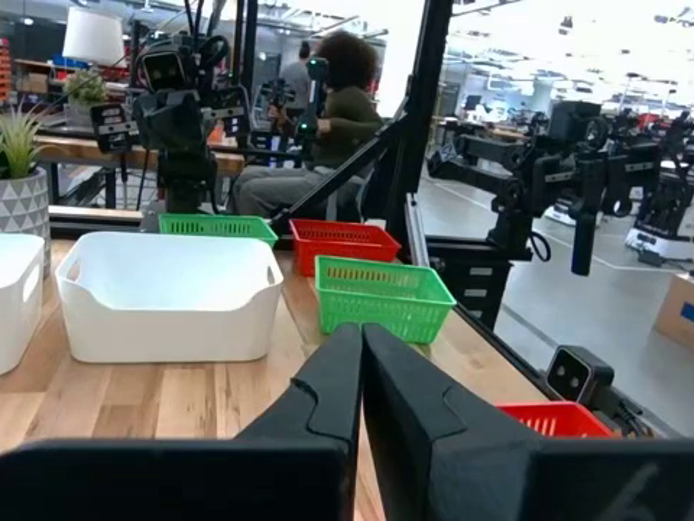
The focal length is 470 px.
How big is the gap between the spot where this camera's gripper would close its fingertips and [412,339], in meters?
0.409

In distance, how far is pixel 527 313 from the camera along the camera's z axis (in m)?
3.034

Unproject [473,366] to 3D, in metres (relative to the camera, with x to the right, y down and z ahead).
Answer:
(0.137, 0.115, 0.513)

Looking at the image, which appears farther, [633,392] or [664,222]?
[664,222]

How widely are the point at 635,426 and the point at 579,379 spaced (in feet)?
0.186

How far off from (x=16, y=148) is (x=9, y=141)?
0.010m

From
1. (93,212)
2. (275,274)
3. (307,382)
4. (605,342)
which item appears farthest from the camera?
(605,342)

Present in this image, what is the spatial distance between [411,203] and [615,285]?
11.973 ft

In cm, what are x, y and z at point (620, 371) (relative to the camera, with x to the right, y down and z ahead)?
(141.7, 57.4, 247.4)

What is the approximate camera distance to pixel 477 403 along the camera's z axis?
0.225 feet

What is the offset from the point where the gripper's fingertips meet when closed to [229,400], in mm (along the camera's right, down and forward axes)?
(-106, 100, 285)

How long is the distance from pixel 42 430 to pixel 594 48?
517.7cm

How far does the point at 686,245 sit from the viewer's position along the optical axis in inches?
176.14

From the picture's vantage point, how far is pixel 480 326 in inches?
23.86

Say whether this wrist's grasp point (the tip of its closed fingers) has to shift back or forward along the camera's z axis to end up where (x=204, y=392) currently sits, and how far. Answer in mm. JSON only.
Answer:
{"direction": "forward", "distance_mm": 288}

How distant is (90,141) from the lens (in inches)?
63.71

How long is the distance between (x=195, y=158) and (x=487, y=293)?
0.585 metres

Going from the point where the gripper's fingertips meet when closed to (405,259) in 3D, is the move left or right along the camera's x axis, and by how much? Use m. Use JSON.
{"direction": "right", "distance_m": 0.094}

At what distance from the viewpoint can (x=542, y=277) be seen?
12.406 feet

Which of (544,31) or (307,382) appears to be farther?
(544,31)

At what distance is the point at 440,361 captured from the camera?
0.513 m

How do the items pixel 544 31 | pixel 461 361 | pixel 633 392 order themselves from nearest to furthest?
pixel 461 361 < pixel 633 392 < pixel 544 31

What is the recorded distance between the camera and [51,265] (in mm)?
588

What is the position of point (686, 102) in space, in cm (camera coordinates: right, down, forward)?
(303.6, -141.9, 432.3)

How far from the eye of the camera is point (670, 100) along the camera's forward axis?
435.5 centimetres

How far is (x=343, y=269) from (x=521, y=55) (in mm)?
4705

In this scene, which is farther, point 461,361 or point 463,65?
point 463,65
